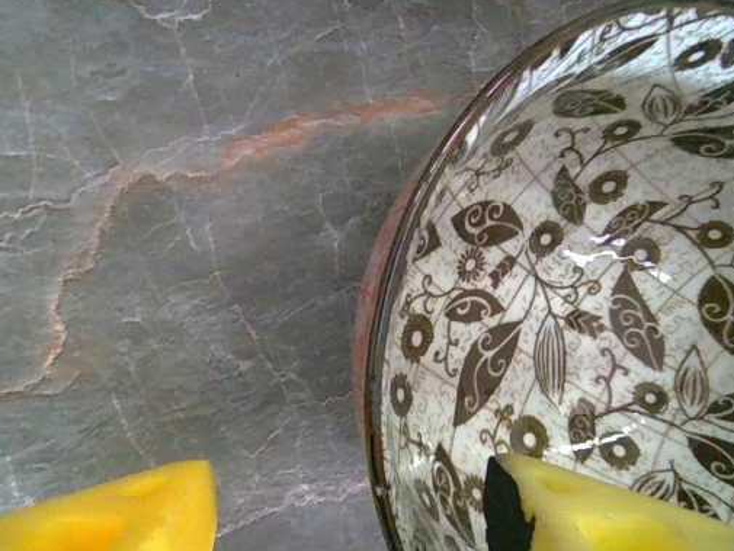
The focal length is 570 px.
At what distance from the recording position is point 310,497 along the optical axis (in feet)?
0.440

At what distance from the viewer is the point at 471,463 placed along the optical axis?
13.0cm

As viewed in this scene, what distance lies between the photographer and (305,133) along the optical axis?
4.99 inches

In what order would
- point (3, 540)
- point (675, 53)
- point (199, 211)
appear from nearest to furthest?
1. point (3, 540)
2. point (675, 53)
3. point (199, 211)

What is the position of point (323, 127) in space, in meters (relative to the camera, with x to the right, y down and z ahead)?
(-0.010, -0.033, 0.128)

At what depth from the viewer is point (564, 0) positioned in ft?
0.490

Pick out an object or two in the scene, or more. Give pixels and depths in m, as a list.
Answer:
- table (147,217): 0.116 m
- leaf-patterned bowl (611,291): 0.144 m

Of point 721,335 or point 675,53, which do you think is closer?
point 675,53

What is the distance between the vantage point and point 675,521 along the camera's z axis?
0.071 metres

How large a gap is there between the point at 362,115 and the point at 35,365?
0.087m

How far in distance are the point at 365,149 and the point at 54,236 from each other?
0.069 metres

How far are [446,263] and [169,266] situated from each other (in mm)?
60

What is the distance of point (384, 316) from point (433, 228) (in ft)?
0.165

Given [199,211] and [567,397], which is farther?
[567,397]

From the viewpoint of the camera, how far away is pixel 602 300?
0.474 feet

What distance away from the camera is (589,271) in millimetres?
143

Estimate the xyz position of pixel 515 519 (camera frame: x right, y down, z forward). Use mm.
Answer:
(20, 34, 80)

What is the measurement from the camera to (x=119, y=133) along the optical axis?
0.113 metres
